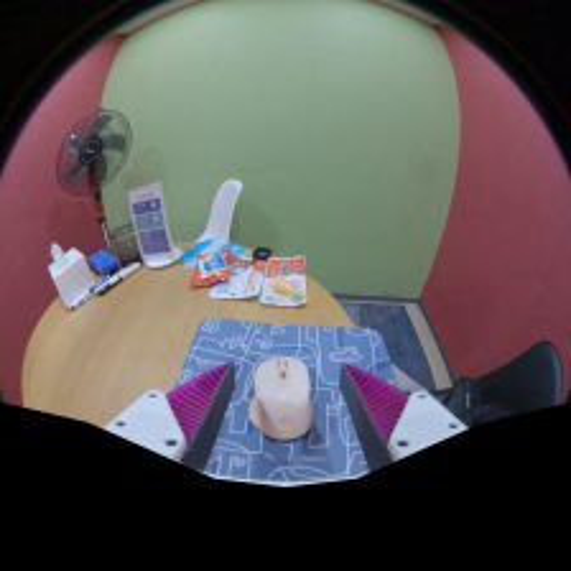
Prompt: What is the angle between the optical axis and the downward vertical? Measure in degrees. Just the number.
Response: 54

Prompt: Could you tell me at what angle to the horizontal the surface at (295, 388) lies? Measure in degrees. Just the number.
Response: 14

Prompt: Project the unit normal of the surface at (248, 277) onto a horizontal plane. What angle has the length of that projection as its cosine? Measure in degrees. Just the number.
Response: 82

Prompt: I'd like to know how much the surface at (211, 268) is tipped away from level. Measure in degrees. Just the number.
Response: 16

